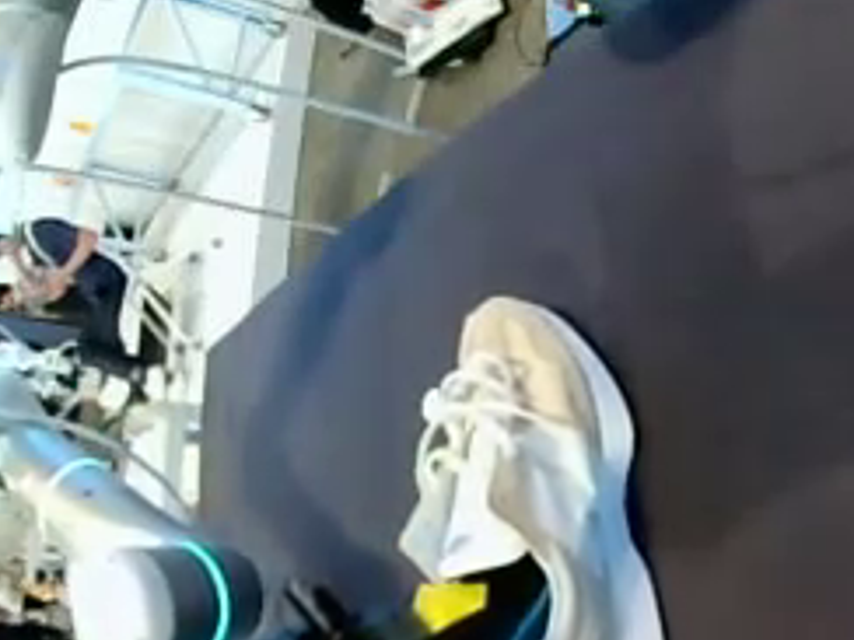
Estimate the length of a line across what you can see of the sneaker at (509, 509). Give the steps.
Real size ≈ 13.2 cm
Opposite edges: (408, 525), (623, 492)
Apparent size = √((623 - 408)² + (525 - 492)²) = 218 px
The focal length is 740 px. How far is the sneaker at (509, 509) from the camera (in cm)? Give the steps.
Depth = focal length · real size / apparent size = 740 · 13.2 / 218 = 44.8 cm
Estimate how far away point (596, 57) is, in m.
0.54
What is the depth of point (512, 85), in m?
1.96
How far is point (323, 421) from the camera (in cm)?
82.4
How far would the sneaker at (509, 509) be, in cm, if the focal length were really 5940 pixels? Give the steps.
Depth = focal length · real size / apparent size = 5940 · 13.2 / 218 = 359.7 cm
